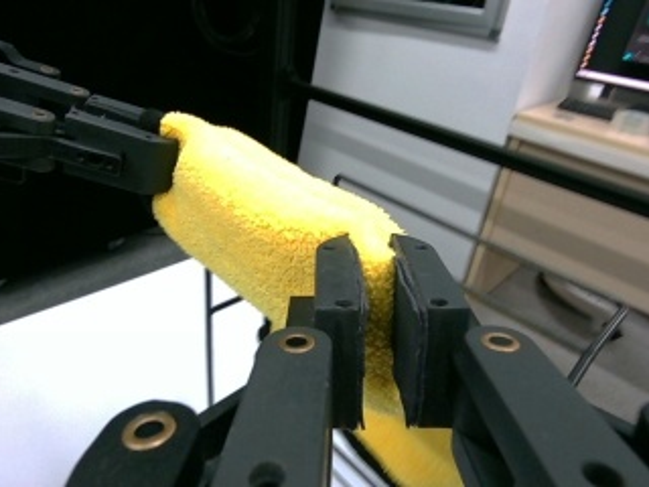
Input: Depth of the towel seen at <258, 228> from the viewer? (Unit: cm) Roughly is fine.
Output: 14 cm
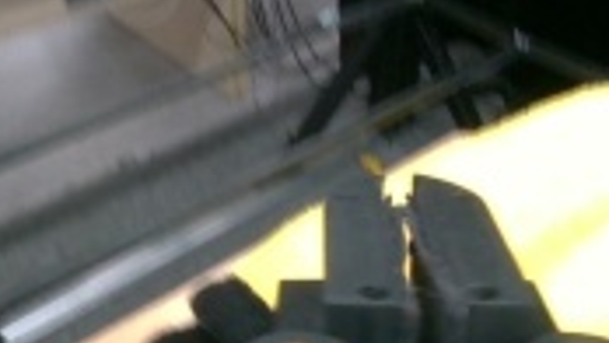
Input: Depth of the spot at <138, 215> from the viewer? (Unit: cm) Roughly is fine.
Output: 149 cm
